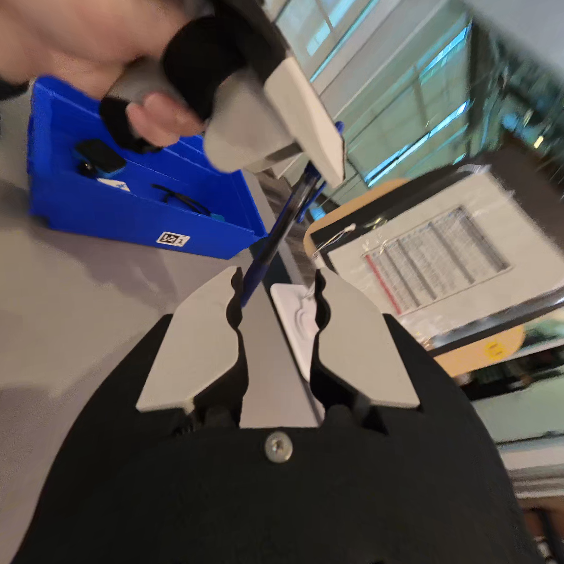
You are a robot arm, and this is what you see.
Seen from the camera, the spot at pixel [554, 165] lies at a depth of 356.8 centimeters.
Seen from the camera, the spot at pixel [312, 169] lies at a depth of 13.0 centimeters.
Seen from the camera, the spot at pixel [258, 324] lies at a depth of 44.7 centimeters.
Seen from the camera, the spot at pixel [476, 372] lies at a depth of 425.0 centimeters.
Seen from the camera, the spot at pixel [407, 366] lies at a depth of 7.2 centimeters.
